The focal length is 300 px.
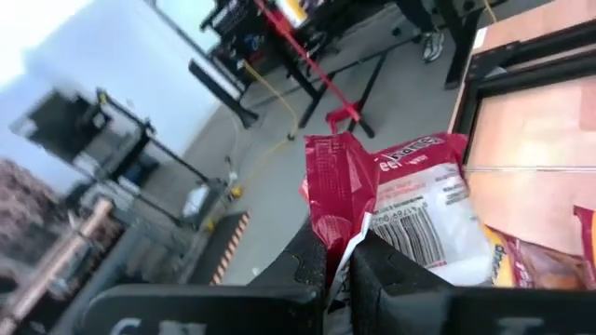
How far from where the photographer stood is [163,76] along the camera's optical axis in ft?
13.996

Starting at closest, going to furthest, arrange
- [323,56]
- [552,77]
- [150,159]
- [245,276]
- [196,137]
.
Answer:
[552,77] < [245,276] < [323,56] < [150,159] < [196,137]

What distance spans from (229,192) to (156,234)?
730mm

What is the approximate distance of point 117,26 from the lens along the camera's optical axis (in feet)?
12.716

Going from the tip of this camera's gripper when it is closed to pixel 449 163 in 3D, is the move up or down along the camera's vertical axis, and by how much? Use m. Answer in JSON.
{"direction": "up", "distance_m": 0.022}

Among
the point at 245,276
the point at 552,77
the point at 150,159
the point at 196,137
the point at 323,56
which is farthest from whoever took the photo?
the point at 196,137

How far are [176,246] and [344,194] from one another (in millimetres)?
2923

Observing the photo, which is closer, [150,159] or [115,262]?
[115,262]

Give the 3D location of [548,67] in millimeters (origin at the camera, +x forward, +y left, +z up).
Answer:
(354, -295, 123)

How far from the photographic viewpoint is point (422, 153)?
138mm

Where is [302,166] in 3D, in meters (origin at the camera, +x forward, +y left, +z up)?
(2.372, -0.012, 0.035)

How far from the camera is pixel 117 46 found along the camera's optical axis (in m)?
3.904

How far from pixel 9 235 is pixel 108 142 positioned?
1.161m

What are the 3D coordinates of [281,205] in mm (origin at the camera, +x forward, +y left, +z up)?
(2224, 139, -255)

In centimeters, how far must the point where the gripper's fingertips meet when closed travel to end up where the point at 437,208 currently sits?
4.9

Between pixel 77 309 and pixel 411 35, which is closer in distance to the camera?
pixel 77 309

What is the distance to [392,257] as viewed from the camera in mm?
70

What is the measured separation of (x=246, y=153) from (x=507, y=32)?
299.7 cm

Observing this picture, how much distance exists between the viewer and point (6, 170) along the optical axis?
269.5 centimetres

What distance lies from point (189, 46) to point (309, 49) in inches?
81.85

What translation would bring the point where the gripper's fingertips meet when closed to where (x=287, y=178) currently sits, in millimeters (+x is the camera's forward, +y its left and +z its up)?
(2296, 116, -42)

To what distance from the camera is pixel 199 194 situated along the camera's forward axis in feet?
9.834

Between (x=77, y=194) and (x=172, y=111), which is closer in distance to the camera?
(x=77, y=194)

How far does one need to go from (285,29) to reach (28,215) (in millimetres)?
2782

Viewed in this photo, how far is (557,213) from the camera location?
0.893ft

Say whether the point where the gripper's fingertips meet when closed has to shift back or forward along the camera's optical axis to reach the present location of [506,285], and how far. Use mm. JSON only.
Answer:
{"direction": "forward", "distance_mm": 103}

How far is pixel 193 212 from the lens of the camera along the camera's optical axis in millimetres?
2866
